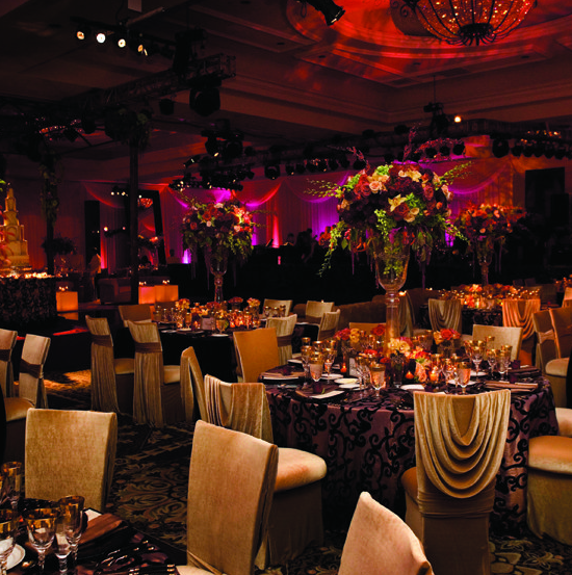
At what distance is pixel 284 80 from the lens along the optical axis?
35.1 feet

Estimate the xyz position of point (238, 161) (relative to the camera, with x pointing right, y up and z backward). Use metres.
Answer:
(-1.11, 2.95, -15.85)

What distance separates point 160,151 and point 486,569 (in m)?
17.1

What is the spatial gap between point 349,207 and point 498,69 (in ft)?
27.4

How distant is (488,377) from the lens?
12.1 ft

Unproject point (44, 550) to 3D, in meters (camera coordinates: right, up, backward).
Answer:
(-0.60, -0.65, -1.70)

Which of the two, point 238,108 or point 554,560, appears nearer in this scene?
point 554,560

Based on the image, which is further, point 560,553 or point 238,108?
point 238,108

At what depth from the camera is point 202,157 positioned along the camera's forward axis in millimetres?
16575

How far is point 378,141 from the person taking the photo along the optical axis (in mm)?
12637

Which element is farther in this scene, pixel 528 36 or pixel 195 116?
pixel 195 116

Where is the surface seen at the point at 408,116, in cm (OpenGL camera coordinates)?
(229, 319, -1262)

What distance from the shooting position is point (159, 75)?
8.37 metres

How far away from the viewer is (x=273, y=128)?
12.2 m

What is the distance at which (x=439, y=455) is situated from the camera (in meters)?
2.88

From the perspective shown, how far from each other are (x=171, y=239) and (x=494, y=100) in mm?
13801

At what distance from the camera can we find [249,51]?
9.86 m

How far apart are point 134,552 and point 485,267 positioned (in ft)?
22.3

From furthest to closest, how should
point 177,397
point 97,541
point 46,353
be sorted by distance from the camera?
point 177,397, point 46,353, point 97,541

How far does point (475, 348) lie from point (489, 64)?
317 inches

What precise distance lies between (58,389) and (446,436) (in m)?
5.62

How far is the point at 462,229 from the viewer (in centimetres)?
772

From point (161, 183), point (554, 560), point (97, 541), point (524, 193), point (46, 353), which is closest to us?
point (97, 541)
